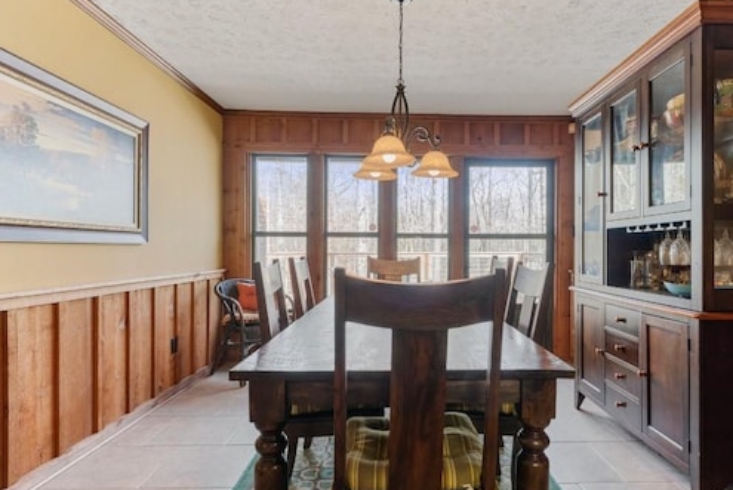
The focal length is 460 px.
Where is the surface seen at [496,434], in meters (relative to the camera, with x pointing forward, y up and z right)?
(1.26, -0.52, 0.36)

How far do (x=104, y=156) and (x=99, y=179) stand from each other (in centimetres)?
15

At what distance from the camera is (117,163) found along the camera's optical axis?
2.94 metres

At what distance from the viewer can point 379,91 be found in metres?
3.87

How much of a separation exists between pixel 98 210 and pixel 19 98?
0.72m

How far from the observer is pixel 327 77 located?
3594mm

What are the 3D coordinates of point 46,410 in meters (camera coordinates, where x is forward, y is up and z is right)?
(2.42, -0.81, -1.55)

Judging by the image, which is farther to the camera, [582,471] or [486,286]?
[582,471]

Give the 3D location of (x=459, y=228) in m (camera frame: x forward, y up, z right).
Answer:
(4.60, 0.17, 0.95)

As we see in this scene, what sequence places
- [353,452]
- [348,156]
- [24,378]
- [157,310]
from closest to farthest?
[353,452], [24,378], [157,310], [348,156]

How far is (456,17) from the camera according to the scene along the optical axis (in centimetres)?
253

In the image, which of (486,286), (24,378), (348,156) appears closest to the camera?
(486,286)

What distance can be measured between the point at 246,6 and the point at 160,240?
5.86 feet

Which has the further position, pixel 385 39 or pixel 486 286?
pixel 385 39

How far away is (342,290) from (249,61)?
8.87 ft

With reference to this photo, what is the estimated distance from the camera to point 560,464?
241 cm

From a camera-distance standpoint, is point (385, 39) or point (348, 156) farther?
point (348, 156)

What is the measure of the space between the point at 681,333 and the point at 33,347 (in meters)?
2.99

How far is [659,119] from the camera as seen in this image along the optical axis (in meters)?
2.23

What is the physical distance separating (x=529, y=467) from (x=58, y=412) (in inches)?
91.1

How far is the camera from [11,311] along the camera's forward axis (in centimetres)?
218

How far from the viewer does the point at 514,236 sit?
4648mm

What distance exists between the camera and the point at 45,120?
2335 millimetres
